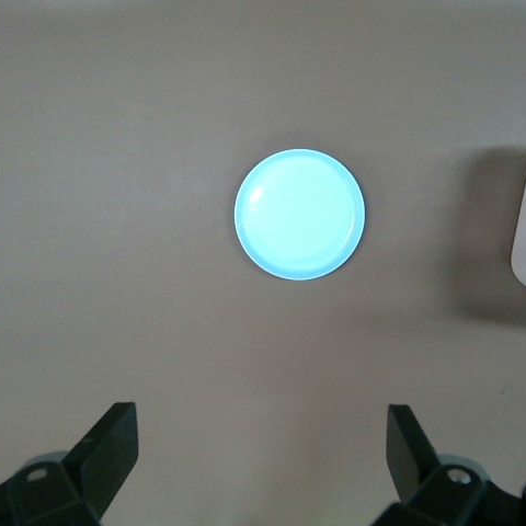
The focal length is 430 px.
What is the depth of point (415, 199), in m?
0.616
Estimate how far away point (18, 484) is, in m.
0.101
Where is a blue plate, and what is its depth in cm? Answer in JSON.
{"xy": [300, 207], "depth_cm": 61.1}
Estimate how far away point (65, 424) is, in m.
0.674
